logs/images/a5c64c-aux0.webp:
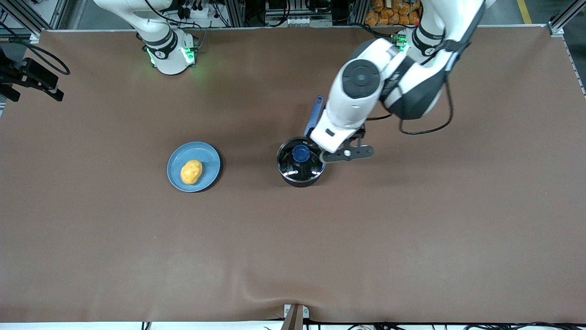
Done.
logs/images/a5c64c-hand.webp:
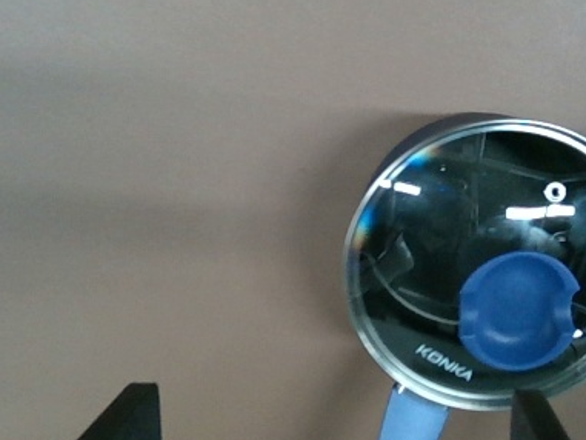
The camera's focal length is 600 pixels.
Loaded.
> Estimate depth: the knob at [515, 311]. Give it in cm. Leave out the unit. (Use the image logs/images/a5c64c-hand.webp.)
27.6
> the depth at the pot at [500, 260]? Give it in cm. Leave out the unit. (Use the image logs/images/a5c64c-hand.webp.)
26.8
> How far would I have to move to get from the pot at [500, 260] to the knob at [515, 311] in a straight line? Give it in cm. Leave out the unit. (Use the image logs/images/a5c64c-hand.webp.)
2.8
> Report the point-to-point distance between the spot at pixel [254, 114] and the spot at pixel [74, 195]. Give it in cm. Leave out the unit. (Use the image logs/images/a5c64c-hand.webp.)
13.6
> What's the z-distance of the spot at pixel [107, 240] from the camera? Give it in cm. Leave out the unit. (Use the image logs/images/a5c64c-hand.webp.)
43.4
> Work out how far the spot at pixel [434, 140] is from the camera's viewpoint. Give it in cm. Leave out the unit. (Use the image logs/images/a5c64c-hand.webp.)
30.3
